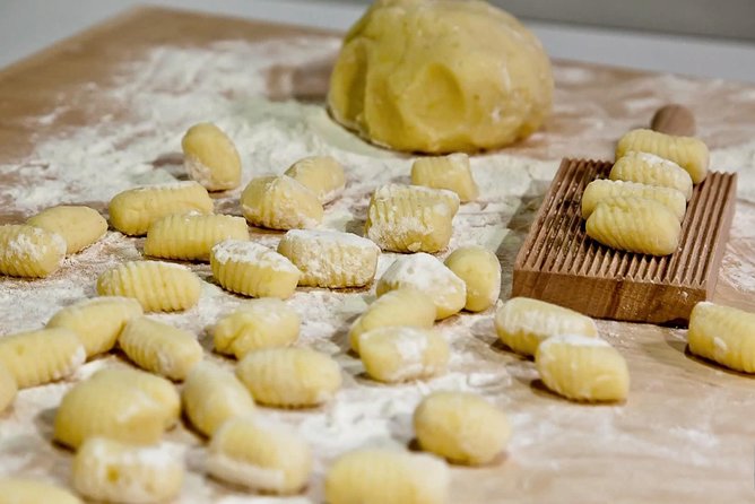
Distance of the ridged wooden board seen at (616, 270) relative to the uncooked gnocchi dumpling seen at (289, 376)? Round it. Roughly 12 cm.
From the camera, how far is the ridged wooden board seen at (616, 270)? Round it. About 56 cm.
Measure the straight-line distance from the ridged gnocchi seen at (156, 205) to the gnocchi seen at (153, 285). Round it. Roughly 6 cm.
